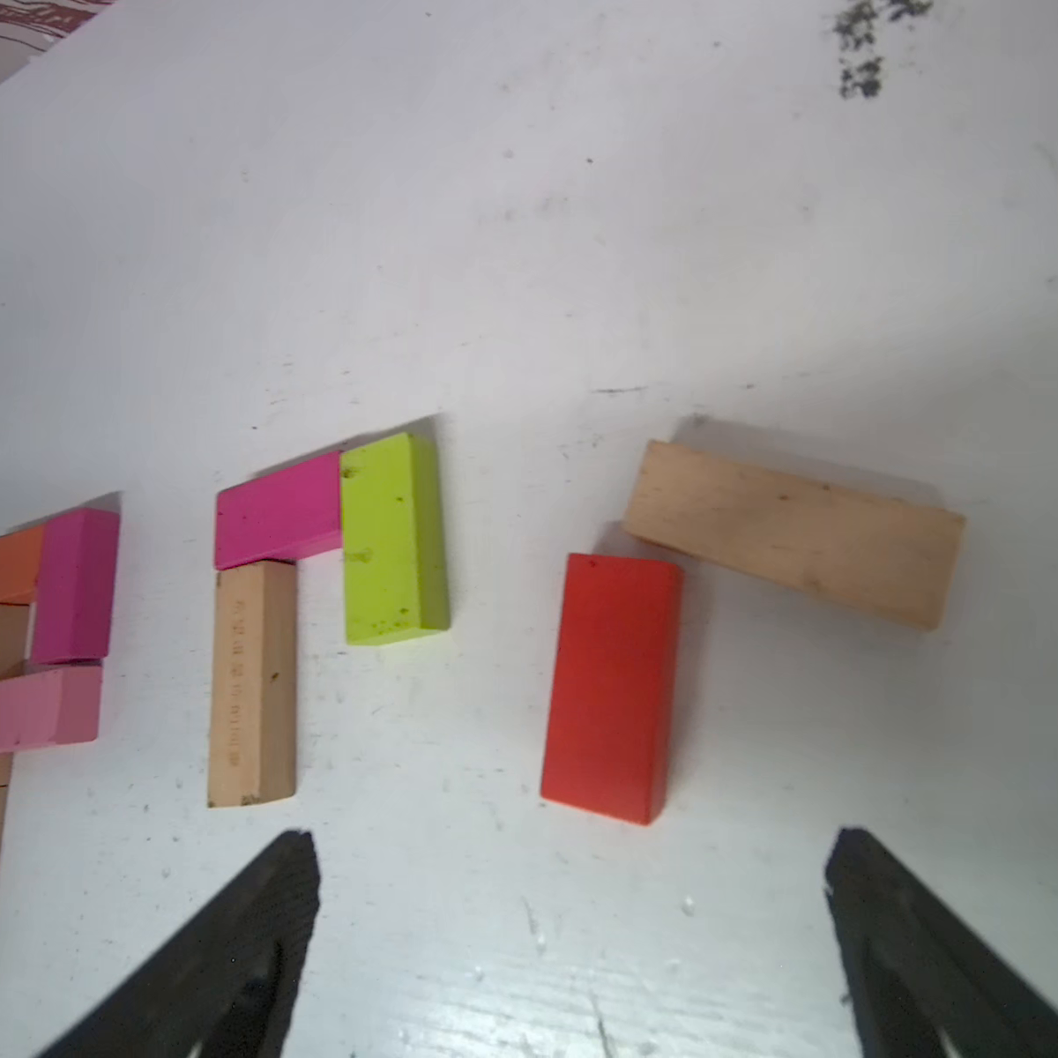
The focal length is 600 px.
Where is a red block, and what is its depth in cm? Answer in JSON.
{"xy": [615, 666], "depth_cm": 15.2}
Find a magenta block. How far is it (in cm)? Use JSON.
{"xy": [280, 512], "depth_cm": 20.9}
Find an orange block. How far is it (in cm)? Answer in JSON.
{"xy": [4, 560], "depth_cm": 27.3}
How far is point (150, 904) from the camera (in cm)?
21.9
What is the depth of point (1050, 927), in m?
0.121
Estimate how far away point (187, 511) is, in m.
0.252
